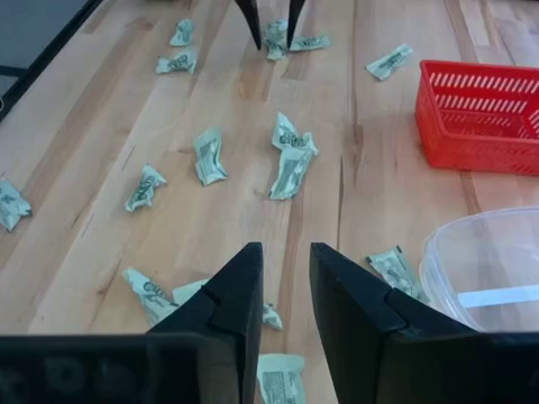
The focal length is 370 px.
If a hook dragged the small packet located at (0, 202) horizontally until it lined up with the picture's centre, would it move left or right?
Answer: right
As the wrist camera sees it, which direction, left or right, takes the gripper away from contact with the small packet located at (0, 202)?
Answer: right
